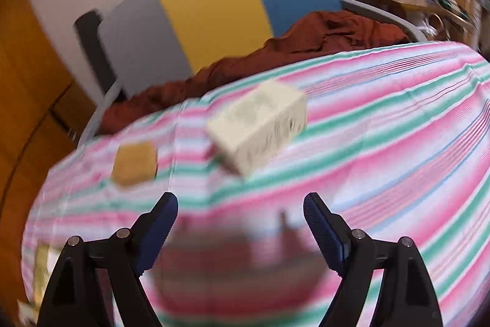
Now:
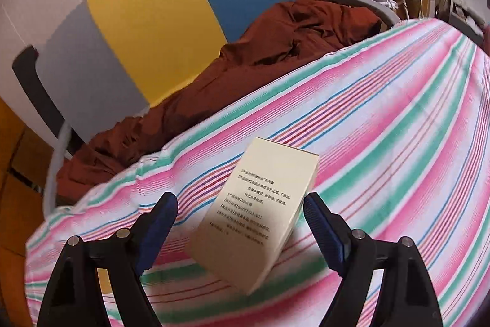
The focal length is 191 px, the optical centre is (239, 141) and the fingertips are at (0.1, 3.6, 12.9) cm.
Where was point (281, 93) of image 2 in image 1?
[298, 70]
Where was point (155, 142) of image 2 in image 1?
[200, 90]
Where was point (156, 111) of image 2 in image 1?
[205, 70]
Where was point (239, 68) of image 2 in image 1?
[276, 53]
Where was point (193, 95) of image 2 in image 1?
[236, 62]
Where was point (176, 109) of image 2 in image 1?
[222, 69]
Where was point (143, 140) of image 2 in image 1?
[190, 88]
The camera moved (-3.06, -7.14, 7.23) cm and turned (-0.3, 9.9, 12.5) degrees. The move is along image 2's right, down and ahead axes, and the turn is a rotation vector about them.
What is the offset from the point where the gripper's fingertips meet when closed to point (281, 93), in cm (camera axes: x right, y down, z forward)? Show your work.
Match in image 1: (298, 70)
Lens distortion: too large to triangulate
Depth ~ 22.4 cm
Right of the camera ~ 5.1 cm
Down from the camera ~ -5.8 cm
From the fingertips = (right, down, depth) - fingertips = (5.1, -5.8, 22.4) - (0.1, 3.6, 12.9) = (5.0, -9.4, 9.5) cm
Between the fingers? no
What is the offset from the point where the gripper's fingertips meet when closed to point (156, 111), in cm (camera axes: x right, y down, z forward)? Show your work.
Match in image 1: (205, 70)
Lens distortion: too large to triangulate
Depth ~ 24.0 cm
Right of the camera ~ -11.3 cm
Down from the camera ~ -4.0 cm
From the fingertips = (right, down, depth) - fingertips = (-11.3, -4.0, 24.0) - (0.1, 3.6, 12.9) = (-11.4, -7.6, 11.1) cm
Between the fingers? no
